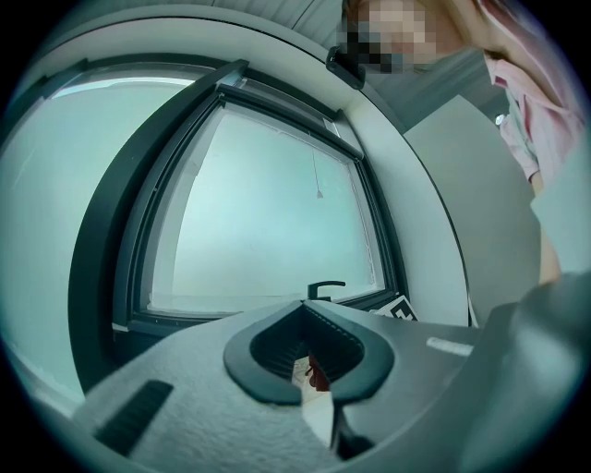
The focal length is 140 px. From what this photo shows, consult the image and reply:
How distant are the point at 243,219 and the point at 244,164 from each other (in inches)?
7.85

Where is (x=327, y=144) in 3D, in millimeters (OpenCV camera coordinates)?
(148, -464, 635)

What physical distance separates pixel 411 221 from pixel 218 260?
2.523ft

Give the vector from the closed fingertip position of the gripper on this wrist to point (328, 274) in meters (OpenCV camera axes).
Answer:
(0.091, 0.079, 0.338)

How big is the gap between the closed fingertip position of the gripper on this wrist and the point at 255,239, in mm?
280

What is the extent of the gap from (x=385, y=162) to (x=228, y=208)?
83.5 centimetres

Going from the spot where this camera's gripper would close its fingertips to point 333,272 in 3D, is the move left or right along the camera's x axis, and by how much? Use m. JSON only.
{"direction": "right", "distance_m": 0.114}

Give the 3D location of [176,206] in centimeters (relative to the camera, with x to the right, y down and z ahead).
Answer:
(-29.7, -7.0, 27.4)

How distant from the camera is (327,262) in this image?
18.15 inches

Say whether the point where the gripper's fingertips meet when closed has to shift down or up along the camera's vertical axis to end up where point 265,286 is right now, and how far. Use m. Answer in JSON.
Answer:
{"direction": "down", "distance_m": 0.076}

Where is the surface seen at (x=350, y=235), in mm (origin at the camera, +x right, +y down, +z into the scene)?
(224, 0, 580)

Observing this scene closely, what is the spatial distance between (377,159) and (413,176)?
0.257m

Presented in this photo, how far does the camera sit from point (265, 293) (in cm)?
32.6

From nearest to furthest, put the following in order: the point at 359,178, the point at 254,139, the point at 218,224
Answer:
the point at 218,224
the point at 254,139
the point at 359,178

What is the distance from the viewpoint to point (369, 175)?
712 millimetres

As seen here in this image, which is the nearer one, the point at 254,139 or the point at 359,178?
the point at 254,139

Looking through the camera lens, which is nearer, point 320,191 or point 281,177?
point 281,177

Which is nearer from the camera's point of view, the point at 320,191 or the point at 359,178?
the point at 320,191

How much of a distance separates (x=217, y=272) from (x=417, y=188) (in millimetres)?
847

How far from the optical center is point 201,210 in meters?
0.307

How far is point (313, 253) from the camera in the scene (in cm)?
44.3

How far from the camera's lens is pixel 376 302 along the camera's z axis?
1.417 feet

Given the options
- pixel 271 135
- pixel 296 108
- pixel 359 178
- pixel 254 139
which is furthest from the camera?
pixel 296 108

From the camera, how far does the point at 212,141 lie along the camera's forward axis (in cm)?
37.6

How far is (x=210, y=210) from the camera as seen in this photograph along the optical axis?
319 millimetres

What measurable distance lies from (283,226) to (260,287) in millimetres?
187

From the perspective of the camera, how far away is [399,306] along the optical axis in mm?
178
